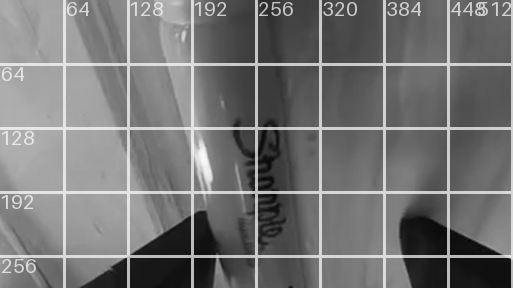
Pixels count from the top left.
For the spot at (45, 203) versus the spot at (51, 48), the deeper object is the spot at (45, 203).
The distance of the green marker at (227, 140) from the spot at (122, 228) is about 4.5 cm.
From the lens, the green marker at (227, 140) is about 7.8 cm away.
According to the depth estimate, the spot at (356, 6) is 7.3 cm from the camera.
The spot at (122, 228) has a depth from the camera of 10.8 cm.
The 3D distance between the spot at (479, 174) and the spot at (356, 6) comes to 4.2 cm.
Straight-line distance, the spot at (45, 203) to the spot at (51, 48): 4.1 cm.
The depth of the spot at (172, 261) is 7.7 cm.
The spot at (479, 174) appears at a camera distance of 8.9 cm.
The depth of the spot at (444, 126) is 8.3 cm.
